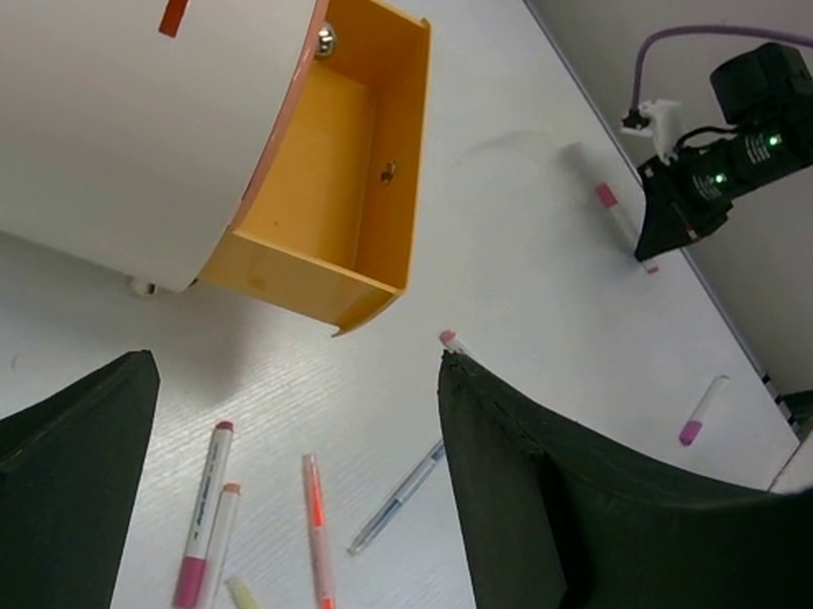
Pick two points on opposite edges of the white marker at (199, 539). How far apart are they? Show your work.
True size ≈ 12.1 cm
Opposite edges: (184, 607), (226, 421)
Size in the image = √((226 − 184)² + (607 − 421)²) = 191 px
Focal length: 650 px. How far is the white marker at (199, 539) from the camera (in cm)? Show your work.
Distance from the camera = focal length × true size ÷ size in the image = 650 × 12.1 ÷ 191 = 41.2 cm
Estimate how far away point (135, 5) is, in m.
0.265
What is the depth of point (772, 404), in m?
0.777
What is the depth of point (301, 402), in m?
0.499
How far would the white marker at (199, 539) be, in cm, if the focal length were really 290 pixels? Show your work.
Distance from the camera = focal length × true size ÷ size in the image = 290 × 12.1 ÷ 191 = 18.4 cm
